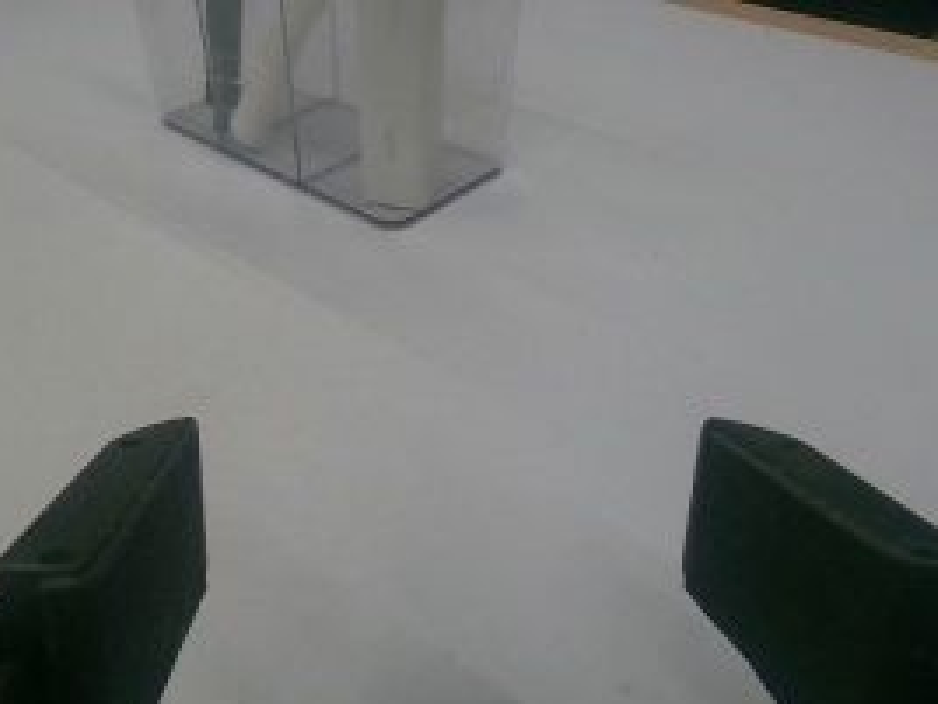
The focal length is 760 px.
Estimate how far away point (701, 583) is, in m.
0.10
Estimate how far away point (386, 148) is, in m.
0.22
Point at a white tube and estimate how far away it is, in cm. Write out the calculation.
Position in the image: (393, 106)
Endpoints: (362, 105), (442, 105)
Span in the image = 442 - 362 = 80 px
True span ≈ 2.3 cm
Depth = focal length · true span / span in the image = 760 · 2.3 / 80 = 21.8 cm
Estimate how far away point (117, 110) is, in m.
0.31
